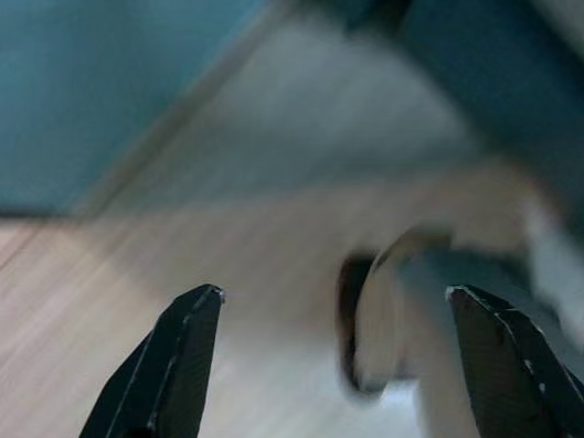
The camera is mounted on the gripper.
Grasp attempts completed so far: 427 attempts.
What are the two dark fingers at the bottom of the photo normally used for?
Gripping and holding things

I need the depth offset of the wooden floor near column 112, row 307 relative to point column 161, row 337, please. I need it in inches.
The wooden floor near column 112, row 307 is farther by 20.6 inches.

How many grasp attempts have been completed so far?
So far, 427 grasp attempts have been completed.

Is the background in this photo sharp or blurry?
The background is very blurry, while the dark fingers near the camera are much sharper.

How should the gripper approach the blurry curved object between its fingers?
Slowly and gently

